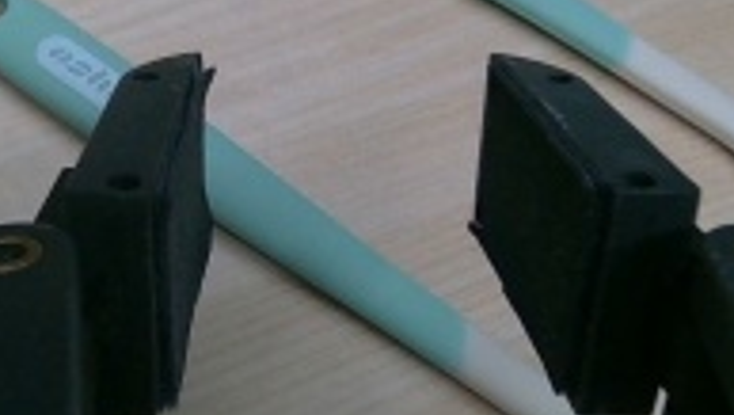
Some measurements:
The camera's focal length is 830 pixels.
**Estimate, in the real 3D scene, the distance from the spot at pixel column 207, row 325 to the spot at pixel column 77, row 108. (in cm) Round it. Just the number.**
4

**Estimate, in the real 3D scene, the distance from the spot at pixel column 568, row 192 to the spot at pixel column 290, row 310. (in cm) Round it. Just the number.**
7

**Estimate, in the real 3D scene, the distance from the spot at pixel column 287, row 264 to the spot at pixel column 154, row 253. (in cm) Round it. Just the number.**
6

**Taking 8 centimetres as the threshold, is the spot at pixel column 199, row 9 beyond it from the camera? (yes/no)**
yes

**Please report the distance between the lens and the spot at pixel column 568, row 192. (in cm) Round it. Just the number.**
9

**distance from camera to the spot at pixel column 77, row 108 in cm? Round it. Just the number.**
13

